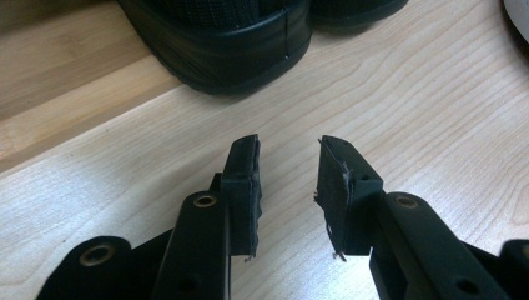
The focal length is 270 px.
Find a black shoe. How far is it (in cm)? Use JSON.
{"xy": [226, 43], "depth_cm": 11.5}
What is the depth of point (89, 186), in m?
0.140
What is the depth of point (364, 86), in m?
0.176
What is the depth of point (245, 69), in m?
0.128
